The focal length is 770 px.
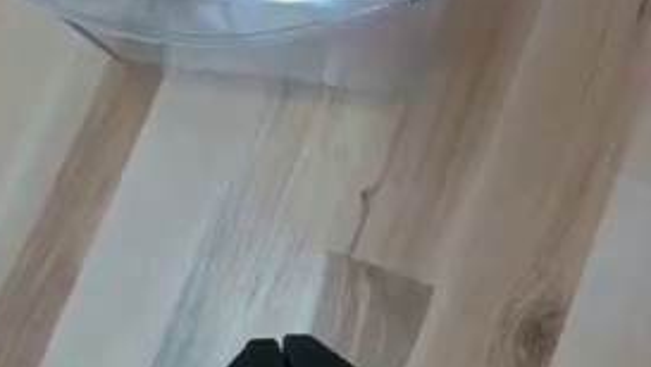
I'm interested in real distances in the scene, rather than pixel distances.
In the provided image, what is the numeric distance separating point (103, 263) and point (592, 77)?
0.196 meters

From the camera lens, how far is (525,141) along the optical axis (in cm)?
29.5

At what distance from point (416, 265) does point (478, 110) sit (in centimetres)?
6.3

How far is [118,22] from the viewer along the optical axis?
0.732 ft

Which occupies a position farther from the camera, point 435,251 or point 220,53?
point 220,53

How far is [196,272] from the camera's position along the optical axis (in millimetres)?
295

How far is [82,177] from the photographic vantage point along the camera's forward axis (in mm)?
313

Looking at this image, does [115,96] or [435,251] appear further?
[115,96]

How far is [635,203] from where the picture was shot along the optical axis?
0.931ft

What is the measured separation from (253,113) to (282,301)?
77 mm

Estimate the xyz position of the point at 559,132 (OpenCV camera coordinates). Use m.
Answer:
(0.082, -0.018, 0.294)

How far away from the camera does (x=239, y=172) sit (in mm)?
305

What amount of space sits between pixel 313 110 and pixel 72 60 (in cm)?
11.0

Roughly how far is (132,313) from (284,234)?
67 mm

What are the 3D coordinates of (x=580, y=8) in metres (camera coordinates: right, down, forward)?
(0.092, -0.064, 0.307)

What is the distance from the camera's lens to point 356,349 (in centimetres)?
28.0

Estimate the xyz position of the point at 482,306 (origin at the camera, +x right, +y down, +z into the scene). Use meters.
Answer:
(0.054, 0.043, 0.280)

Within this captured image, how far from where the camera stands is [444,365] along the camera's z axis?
275mm

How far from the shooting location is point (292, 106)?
31.0 cm
